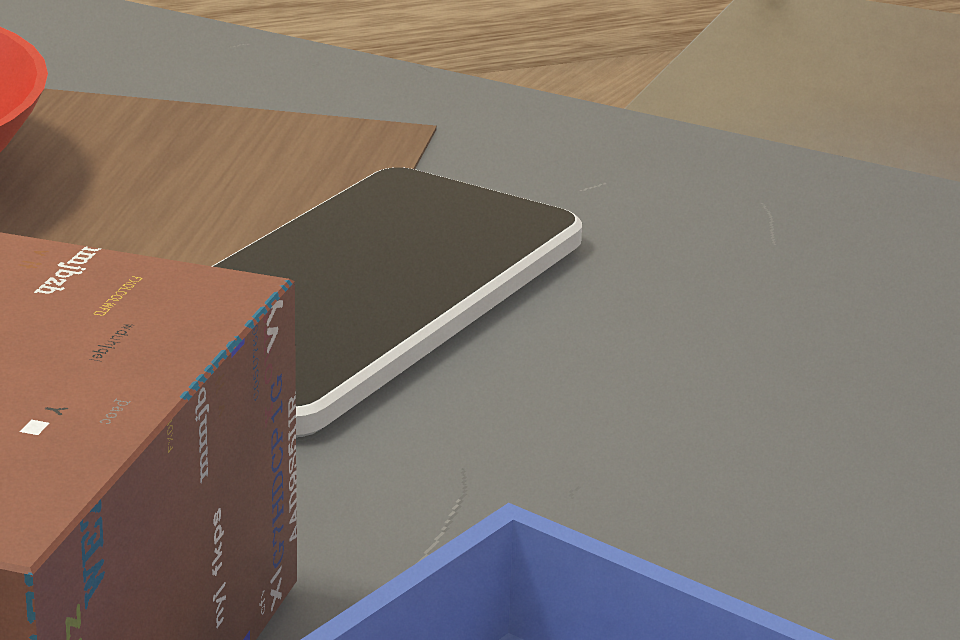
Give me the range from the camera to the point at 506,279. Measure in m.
0.596
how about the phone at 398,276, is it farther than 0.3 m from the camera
yes
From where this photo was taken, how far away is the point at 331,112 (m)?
0.722
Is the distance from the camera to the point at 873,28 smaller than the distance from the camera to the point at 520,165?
no
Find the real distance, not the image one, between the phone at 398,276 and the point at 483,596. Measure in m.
0.162
